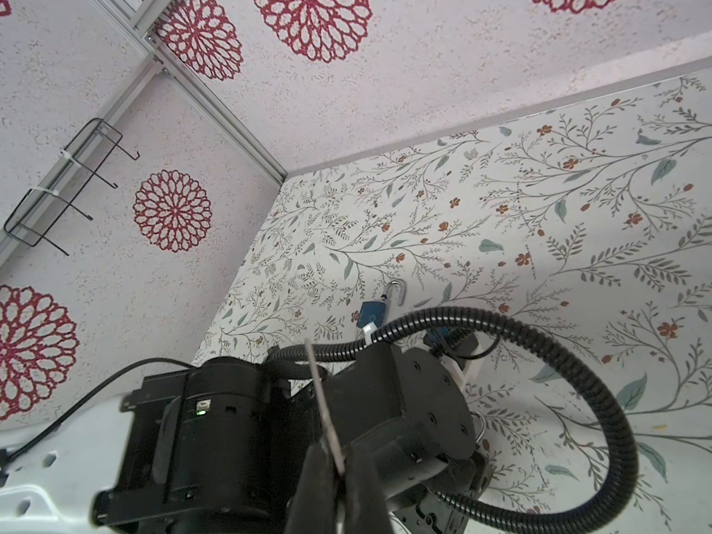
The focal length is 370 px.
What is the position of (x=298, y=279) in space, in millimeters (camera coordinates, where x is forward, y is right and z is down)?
(679, -109, 20)

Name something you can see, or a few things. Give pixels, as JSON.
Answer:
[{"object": "key", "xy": [329, 427]}]

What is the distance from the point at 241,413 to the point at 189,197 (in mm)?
751

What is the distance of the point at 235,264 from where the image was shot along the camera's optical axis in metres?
0.91

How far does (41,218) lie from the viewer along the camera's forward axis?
0.61 metres

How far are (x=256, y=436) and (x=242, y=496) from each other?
0.03m

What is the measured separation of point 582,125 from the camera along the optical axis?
47.8 centimetres

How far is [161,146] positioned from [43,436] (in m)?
0.72

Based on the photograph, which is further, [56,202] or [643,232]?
[56,202]

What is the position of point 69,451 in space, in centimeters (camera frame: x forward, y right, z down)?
(18.0, -14.5, 8.7)

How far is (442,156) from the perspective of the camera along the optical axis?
0.61 metres

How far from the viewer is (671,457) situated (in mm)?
283

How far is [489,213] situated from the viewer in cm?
49.4

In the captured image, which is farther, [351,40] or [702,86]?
[351,40]

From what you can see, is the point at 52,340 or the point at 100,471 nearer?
the point at 100,471

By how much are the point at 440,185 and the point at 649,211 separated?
267mm

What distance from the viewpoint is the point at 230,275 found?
35.57 inches

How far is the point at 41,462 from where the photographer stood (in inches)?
7.07
